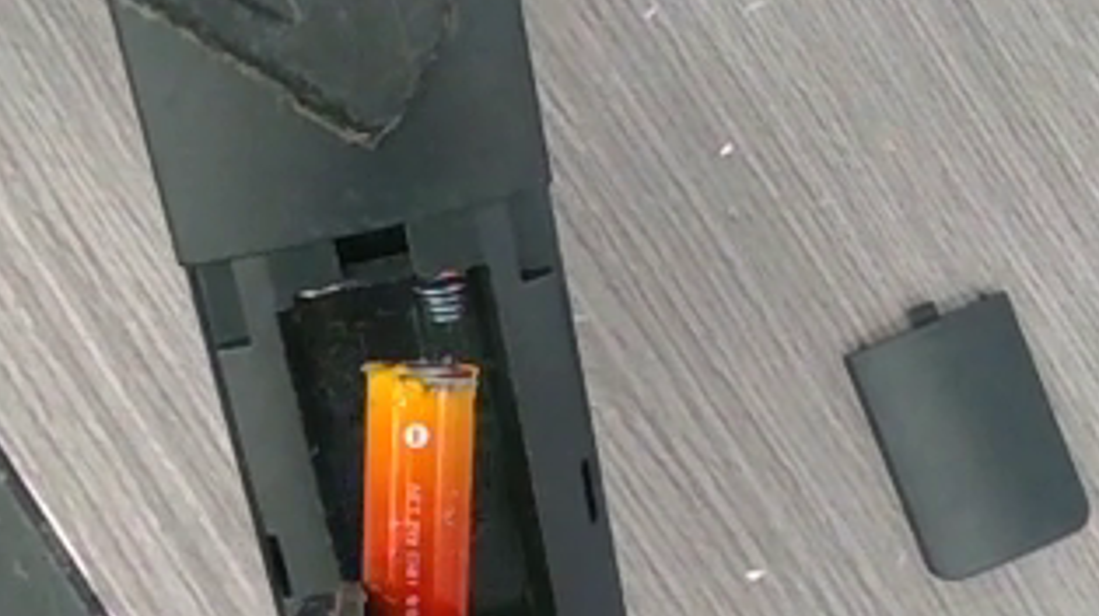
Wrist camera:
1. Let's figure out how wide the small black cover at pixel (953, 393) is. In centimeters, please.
3.7
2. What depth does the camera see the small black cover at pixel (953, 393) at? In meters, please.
0.334
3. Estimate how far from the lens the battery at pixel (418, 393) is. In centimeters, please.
13.8
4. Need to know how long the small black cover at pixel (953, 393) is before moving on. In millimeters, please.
59
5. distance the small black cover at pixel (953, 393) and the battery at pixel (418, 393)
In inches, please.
9.0
